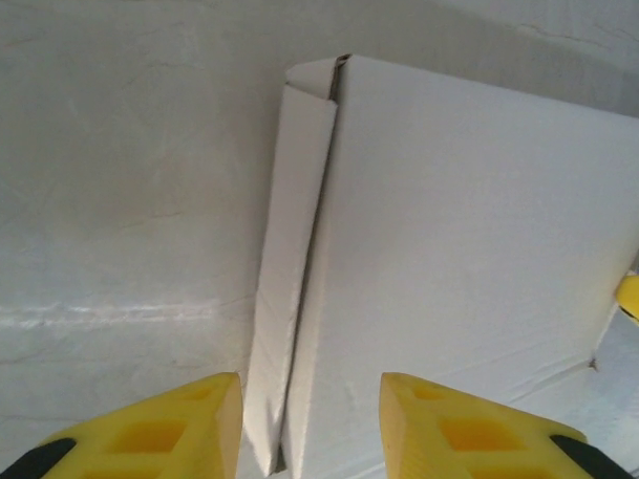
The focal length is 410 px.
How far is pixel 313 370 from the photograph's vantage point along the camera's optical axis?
0.418 feet

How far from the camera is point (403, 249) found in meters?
0.125

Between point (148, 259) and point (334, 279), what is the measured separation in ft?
0.184

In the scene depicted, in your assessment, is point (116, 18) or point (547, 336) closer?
point (116, 18)

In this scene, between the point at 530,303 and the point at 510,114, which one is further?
the point at 530,303

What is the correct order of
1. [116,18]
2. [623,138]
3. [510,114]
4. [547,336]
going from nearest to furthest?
[116,18], [510,114], [623,138], [547,336]

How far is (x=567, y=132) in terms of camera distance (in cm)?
14.5

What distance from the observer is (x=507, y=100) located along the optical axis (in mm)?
124

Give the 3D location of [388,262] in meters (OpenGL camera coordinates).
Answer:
(0.021, -0.007, -0.124)

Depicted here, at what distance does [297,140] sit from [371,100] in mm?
23

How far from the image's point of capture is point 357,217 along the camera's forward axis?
4.41 inches

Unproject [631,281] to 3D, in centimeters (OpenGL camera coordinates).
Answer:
(15.9, -2.1, -21.2)

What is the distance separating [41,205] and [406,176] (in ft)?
0.318

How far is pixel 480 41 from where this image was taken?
0.151 meters

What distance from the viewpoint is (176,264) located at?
0.127m

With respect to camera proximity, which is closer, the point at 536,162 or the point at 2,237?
the point at 2,237

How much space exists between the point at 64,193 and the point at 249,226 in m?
0.053

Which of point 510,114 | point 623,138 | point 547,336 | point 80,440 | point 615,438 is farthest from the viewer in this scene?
point 615,438

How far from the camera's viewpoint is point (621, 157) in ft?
0.559

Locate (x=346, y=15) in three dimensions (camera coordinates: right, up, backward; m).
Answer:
(0.008, 0.068, -0.123)

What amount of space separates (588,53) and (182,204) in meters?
0.184

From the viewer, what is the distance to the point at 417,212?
122 mm

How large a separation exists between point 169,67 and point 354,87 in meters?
0.049
